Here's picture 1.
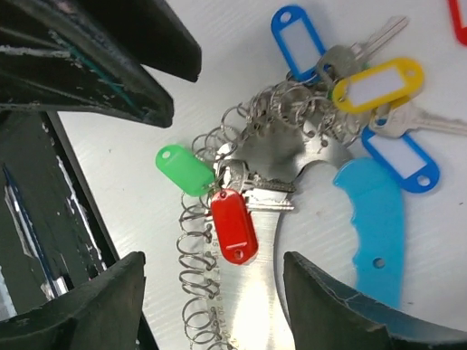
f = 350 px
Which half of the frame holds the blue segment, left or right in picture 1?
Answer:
right
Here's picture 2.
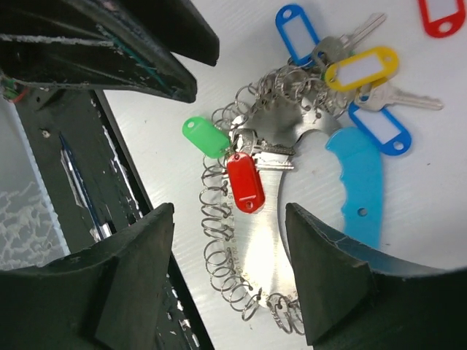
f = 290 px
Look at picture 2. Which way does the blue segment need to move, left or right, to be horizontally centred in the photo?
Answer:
left
